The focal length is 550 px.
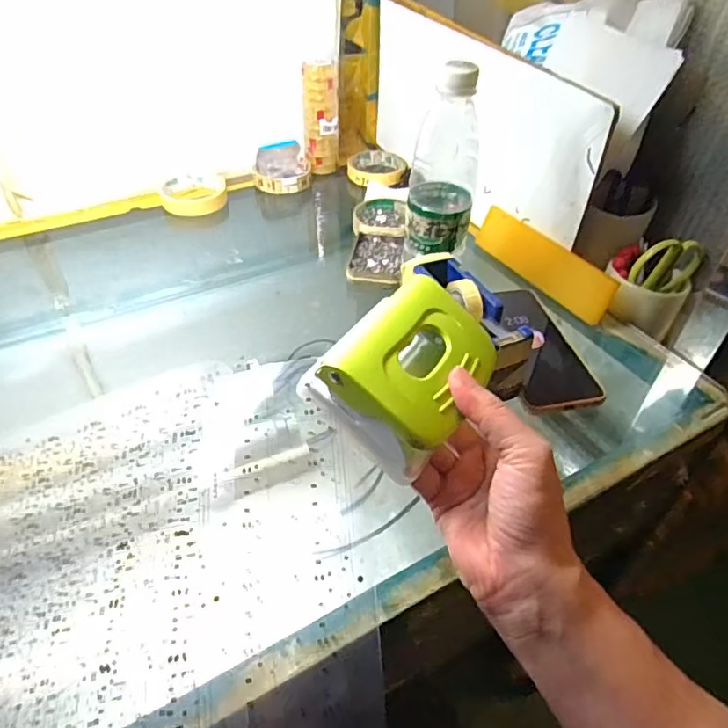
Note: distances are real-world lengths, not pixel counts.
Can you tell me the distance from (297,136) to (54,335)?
1.515 ft

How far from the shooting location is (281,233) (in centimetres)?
90.2

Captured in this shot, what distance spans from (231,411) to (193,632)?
0.349ft

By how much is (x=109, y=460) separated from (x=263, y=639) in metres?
0.135

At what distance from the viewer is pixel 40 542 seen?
0.296m

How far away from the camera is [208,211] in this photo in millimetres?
751

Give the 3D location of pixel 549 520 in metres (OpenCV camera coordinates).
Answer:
(0.090, 0.076, 0.266)

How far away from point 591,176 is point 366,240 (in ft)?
0.853

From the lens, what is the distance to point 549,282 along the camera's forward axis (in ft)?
1.990

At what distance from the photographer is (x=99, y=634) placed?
0.253 m

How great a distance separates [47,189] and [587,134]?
0.637 meters

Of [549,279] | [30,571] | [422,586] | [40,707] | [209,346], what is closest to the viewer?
[40,707]

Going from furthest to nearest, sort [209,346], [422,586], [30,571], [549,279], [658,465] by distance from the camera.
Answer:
[209,346] > [549,279] > [658,465] > [422,586] > [30,571]

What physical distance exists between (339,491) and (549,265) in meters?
0.435

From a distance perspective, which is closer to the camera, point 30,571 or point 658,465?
point 30,571

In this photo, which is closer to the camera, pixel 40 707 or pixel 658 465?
pixel 40 707

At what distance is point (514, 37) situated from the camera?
683 mm

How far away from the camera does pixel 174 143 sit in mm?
773

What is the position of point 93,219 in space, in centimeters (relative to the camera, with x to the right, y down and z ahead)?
(-36.2, -19.3, 73.4)

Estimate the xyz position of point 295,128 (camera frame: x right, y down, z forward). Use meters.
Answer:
(-0.100, -0.344, 0.803)

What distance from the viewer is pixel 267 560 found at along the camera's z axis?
0.256 m

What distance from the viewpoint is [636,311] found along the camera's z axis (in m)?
0.581

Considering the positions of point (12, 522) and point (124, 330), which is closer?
point (12, 522)
